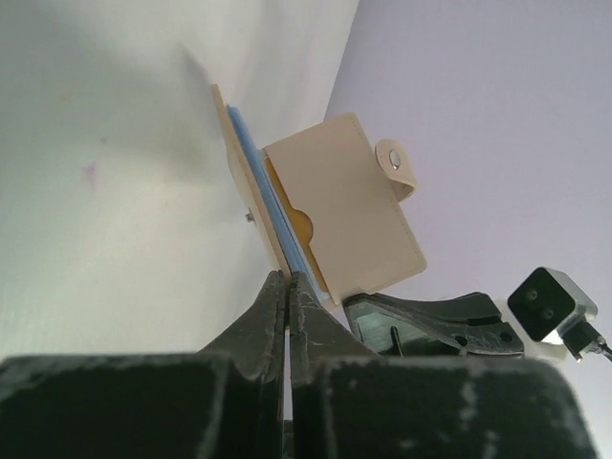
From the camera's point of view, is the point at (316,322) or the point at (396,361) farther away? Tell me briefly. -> The point at (316,322) is more distant.
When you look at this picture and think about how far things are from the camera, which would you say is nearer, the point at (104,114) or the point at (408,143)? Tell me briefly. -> It's the point at (104,114).
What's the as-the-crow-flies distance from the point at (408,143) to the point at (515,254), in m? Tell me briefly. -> Just about 0.270 m.
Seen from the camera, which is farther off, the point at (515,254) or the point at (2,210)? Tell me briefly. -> The point at (515,254), by depth.
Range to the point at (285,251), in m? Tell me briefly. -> Estimated at 0.153 m.
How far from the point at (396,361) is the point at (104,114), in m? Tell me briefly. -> I get 0.129 m.
